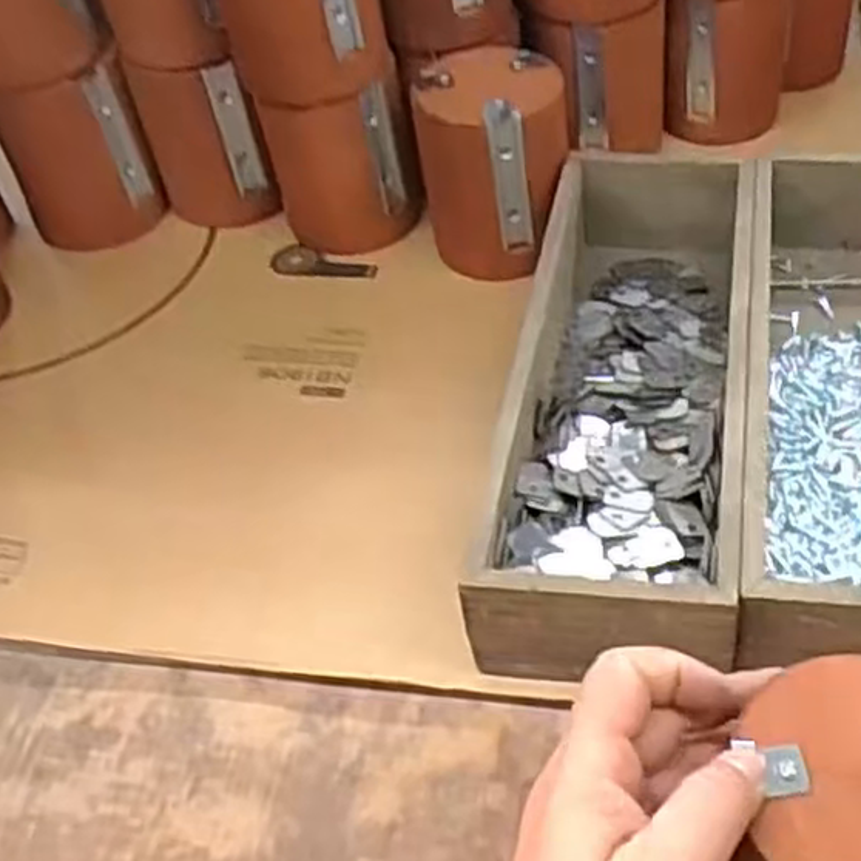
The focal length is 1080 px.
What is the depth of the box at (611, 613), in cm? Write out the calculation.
Endpoints: (598, 155), (578, 681)
True size ~ 24.2 cm
Apparent size = sqrt((598 - 578)**2 + (681 - 155)**2) = 526 px
Depth = focal length * true size / apparent size = 1080 * 24.2 / 526 = 49.7 cm
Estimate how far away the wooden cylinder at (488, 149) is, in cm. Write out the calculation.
Endpoints: (484, 46), (504, 281)
True size ~ 12.8 cm
Apparent size = sqrt((504 - 484)**2 + (281 - 46)**2) = 236 px
Depth = focal length * true size / apparent size = 1080 * 12.8 / 236 = 58.6 cm
